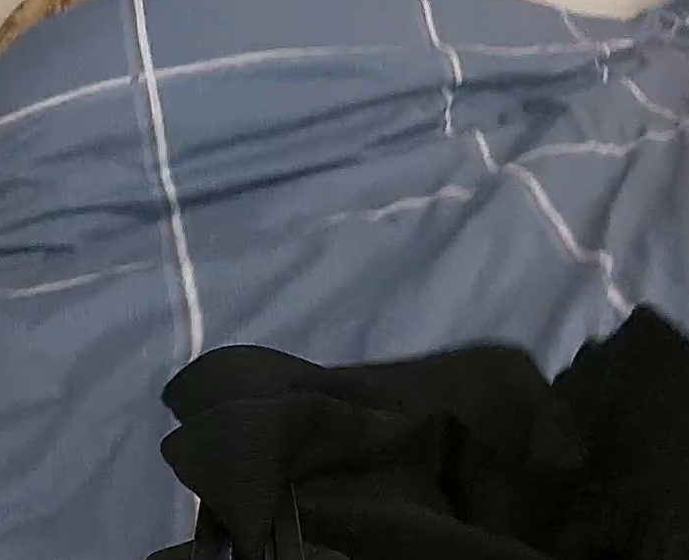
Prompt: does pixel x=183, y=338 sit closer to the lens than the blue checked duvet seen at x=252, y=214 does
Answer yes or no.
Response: yes

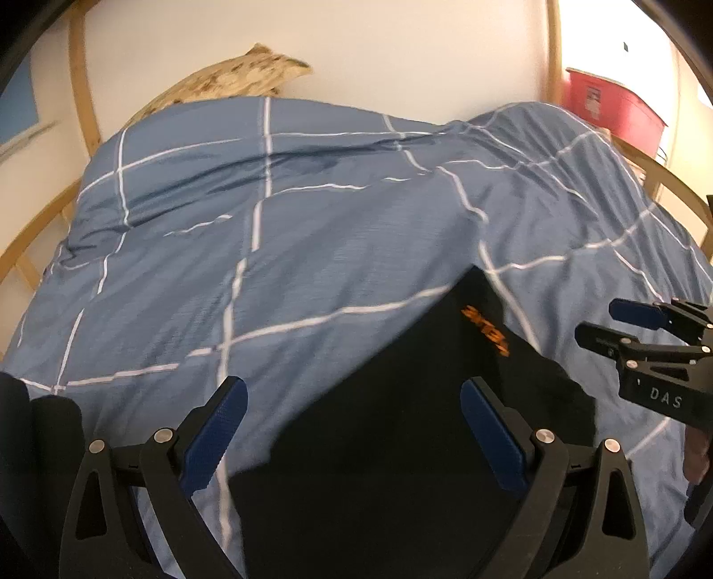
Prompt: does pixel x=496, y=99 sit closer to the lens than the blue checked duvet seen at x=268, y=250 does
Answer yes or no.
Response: no

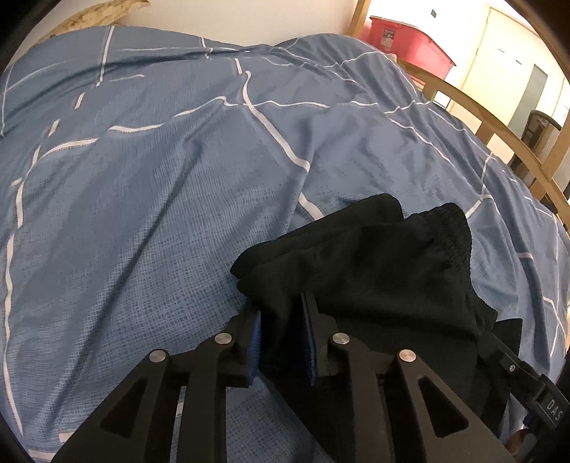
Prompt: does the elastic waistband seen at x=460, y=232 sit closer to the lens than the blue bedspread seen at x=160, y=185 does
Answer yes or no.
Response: yes

